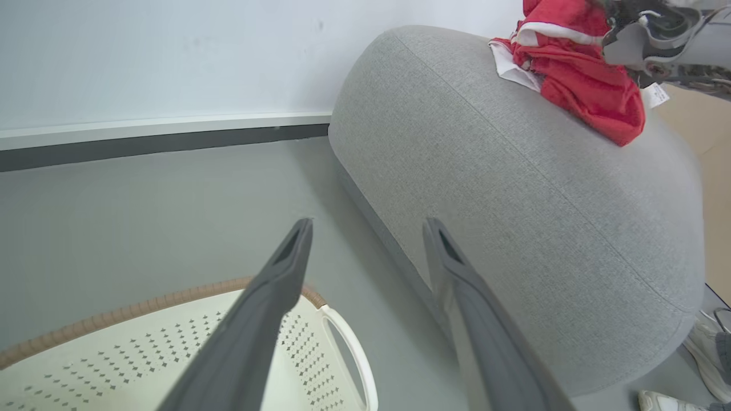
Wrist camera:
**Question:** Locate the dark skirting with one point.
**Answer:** (160, 145)

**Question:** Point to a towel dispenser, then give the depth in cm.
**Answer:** Not found.

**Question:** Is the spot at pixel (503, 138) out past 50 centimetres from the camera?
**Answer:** No.

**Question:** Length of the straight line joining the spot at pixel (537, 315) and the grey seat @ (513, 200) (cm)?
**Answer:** 12.9 centimetres.

